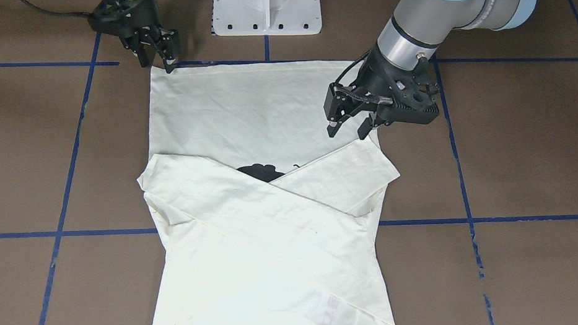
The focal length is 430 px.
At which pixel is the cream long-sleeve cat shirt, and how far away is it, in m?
(265, 240), 0.816 m
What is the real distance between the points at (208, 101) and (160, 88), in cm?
11.1
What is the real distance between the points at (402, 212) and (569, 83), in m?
0.547
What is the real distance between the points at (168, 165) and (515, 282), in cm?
71.0
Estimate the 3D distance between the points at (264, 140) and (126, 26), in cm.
33.9
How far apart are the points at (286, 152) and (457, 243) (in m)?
0.388
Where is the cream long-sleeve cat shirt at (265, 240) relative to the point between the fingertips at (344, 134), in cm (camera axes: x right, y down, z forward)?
-14.3, 19.5, 7.9
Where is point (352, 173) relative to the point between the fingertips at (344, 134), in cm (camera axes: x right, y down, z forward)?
3.1, 6.7, 14.9
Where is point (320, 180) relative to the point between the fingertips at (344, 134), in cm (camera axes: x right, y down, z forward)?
-3.5, 8.2, 14.0
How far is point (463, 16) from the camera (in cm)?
52.0
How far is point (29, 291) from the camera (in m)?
0.765
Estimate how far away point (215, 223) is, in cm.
82.0
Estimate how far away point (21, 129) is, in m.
0.895
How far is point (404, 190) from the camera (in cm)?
88.1
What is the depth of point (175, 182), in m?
0.853
